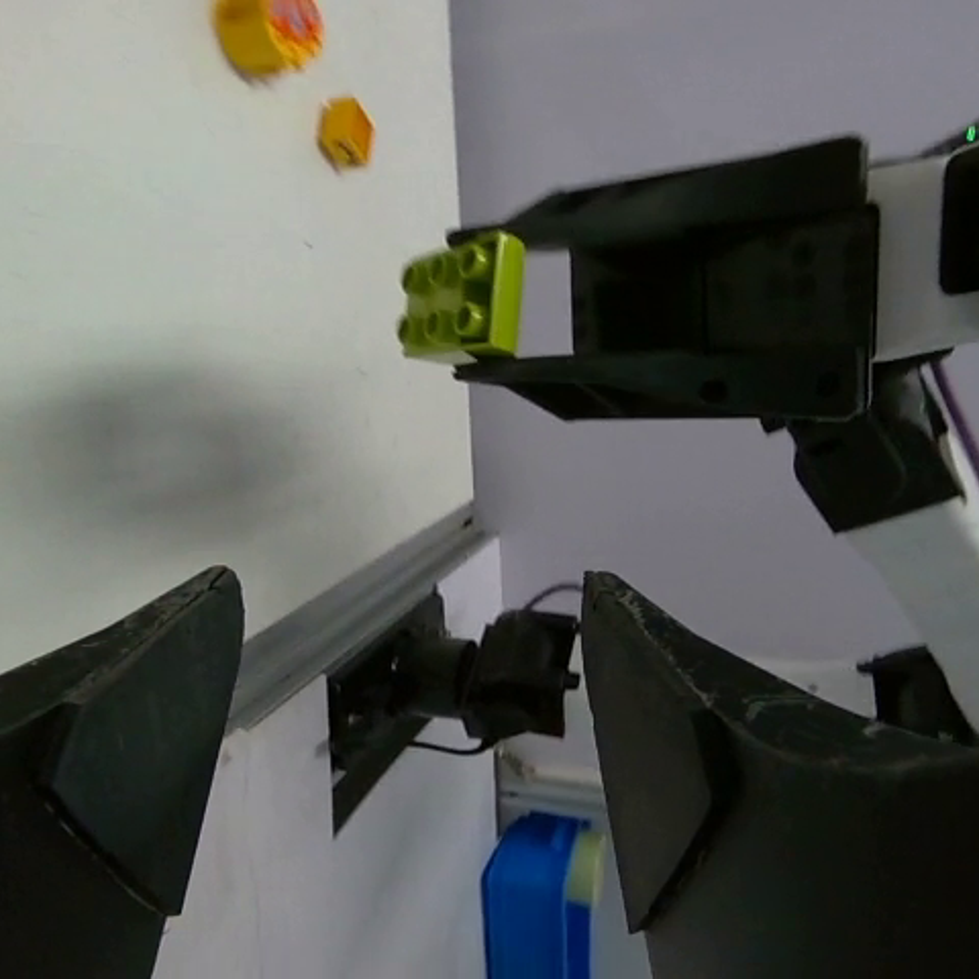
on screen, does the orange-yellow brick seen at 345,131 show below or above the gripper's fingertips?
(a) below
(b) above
b

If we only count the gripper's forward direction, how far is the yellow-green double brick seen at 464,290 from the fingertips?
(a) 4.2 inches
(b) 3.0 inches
a

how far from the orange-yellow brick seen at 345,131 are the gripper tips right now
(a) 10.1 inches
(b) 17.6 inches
b

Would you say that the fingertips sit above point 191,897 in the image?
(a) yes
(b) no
a

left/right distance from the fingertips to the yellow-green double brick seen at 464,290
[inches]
Right 0.5 inches

